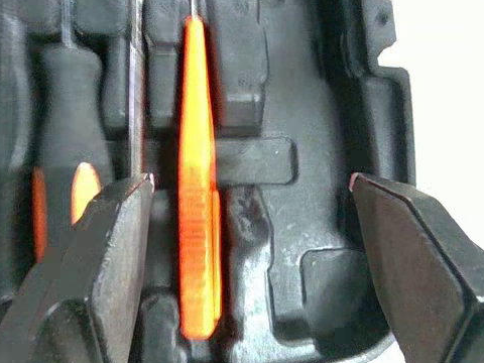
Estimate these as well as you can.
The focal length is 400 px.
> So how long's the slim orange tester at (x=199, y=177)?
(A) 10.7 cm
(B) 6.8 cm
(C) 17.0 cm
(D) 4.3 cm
A
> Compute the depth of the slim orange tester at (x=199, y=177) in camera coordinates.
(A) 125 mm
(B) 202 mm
A
